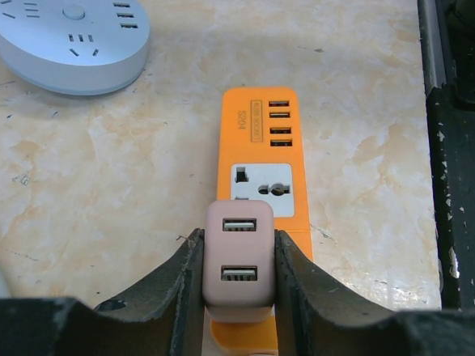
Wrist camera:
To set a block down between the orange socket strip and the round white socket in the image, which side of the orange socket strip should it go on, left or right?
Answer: Left.
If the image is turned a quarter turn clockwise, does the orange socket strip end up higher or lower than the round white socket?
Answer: Lower.
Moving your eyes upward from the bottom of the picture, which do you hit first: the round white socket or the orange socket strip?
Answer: The orange socket strip.
